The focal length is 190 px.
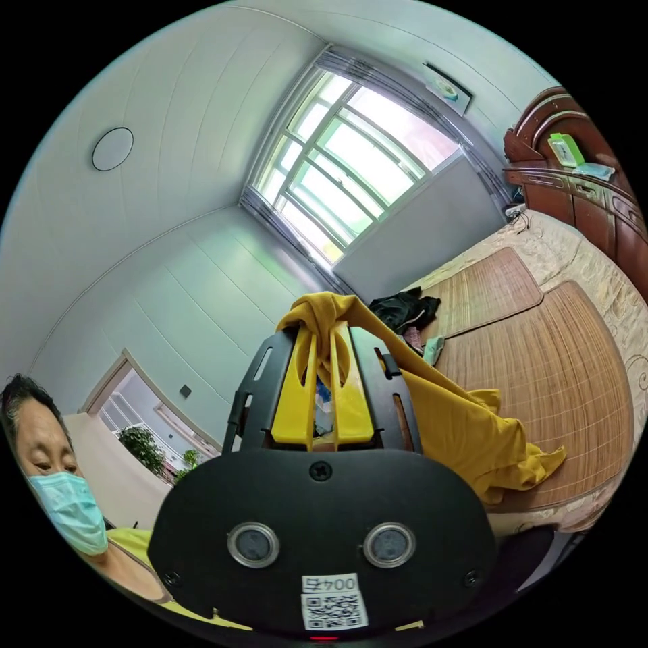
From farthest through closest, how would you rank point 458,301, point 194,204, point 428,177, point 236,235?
point 236,235 > point 194,204 > point 428,177 > point 458,301

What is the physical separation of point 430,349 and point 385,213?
2223 millimetres

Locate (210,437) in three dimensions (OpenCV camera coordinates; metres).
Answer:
(-1.487, 1.413, 1.958)

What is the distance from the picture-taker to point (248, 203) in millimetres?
3026

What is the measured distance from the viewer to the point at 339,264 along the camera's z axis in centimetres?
327.0

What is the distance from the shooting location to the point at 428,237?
7.184 feet

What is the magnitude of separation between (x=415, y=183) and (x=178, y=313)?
3585 millimetres

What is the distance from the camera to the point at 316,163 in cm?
222.7

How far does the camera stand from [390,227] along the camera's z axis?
2378mm

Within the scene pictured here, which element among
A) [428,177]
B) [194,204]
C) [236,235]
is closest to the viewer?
[428,177]

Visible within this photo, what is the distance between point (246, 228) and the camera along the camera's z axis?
3102mm

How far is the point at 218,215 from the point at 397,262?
3.293 meters

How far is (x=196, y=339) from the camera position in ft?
7.307

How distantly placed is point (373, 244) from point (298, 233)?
1446 mm

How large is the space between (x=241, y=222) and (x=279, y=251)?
965 millimetres

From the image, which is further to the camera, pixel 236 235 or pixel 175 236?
pixel 236 235

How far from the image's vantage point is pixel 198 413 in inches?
77.84

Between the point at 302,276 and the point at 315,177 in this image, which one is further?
the point at 302,276

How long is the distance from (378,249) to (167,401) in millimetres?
3535

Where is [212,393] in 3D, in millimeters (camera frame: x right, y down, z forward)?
(-1484, 857, 2162)

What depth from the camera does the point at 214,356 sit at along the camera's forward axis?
90.91 inches

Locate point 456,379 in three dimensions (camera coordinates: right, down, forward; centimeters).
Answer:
(63.5, 24.6, 76.9)
